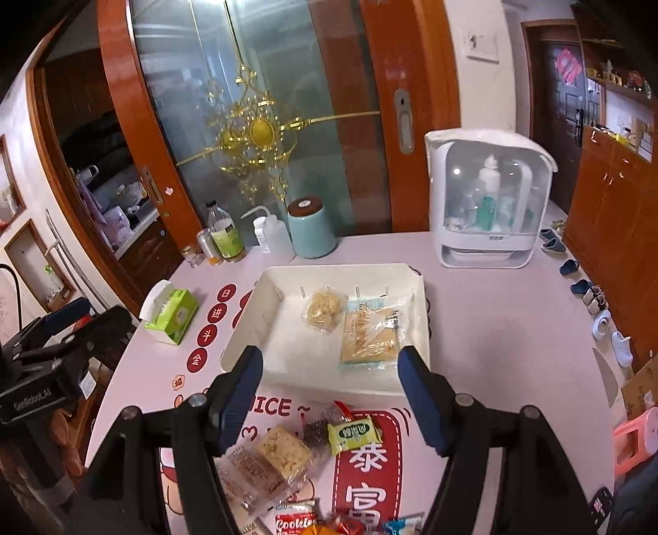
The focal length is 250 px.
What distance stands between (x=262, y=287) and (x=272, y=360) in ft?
0.482

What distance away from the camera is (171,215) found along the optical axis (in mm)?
740

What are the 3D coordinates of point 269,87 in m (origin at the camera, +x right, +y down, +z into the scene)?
(-0.143, -0.467, 0.454)

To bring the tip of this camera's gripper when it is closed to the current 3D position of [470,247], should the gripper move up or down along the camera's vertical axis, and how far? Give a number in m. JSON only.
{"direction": "up", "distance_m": 0.109}

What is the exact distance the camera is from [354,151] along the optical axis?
57.1cm

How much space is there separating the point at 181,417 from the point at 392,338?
0.373m

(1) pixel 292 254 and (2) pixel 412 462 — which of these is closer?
(2) pixel 412 462

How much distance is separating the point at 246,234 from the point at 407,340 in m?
0.597

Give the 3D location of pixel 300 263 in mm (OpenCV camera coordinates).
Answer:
(-77, -51, 650)

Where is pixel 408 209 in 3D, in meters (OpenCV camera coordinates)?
(0.215, -0.200, 0.640)

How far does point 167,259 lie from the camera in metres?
1.501

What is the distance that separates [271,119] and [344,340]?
53.6 cm

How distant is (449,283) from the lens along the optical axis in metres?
0.502

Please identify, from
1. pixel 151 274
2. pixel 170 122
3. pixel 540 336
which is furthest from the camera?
pixel 151 274

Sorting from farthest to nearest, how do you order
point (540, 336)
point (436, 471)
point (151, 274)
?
point (151, 274), point (540, 336), point (436, 471)

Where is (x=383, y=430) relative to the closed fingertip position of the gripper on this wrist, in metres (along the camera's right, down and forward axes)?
(0.079, 0.183, 0.194)

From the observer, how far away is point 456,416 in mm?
68

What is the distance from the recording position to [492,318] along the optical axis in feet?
1.365

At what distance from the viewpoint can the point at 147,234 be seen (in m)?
1.306

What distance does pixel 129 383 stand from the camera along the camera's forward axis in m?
0.449

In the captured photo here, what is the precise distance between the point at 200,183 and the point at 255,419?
0.665 meters

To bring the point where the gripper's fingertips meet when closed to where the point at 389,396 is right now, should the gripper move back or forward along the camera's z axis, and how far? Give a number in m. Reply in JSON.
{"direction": "forward", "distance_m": 0.163}

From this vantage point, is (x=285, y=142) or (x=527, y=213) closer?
(x=527, y=213)

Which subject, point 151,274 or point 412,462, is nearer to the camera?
point 412,462

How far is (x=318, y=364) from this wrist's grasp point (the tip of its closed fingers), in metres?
0.318

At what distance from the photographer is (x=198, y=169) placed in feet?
2.043

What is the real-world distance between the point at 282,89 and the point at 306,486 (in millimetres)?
780
